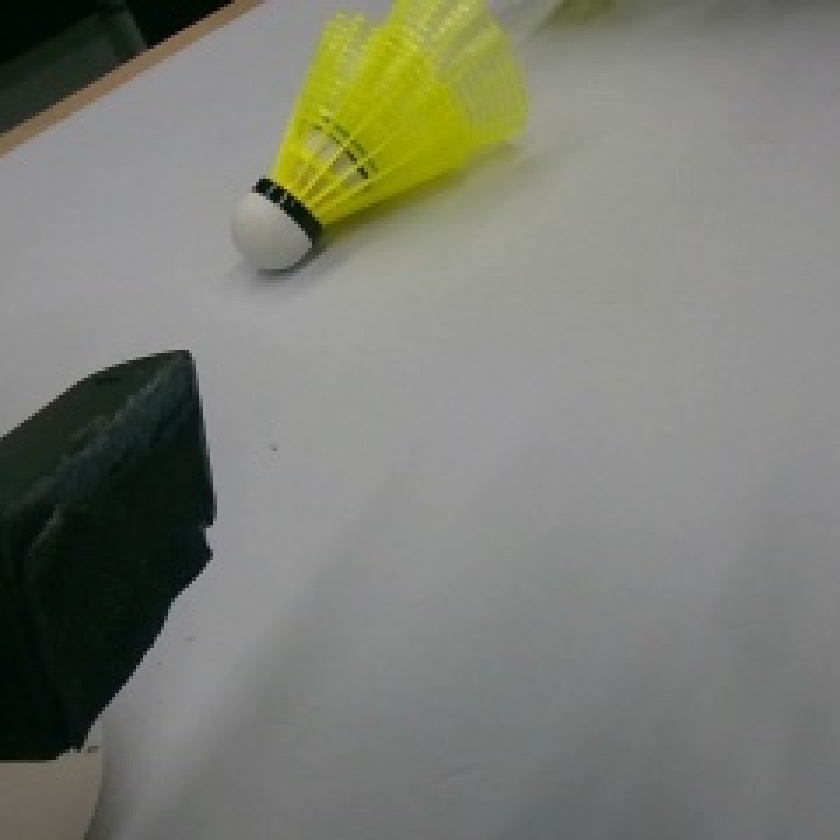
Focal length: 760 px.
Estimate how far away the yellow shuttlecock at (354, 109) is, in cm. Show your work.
Physical size ≈ 5.3 cm
Endpoints: (318, 47), (403, 192)
Size in pixels = √((403 − 318)² + (192 − 47)²) = 168 px
Depth = focal length × physical size / size in pixels = 760 × 5.3 / 168 = 24.0 cm
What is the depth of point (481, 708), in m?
0.140
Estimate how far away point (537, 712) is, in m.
0.138
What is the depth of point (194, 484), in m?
0.090
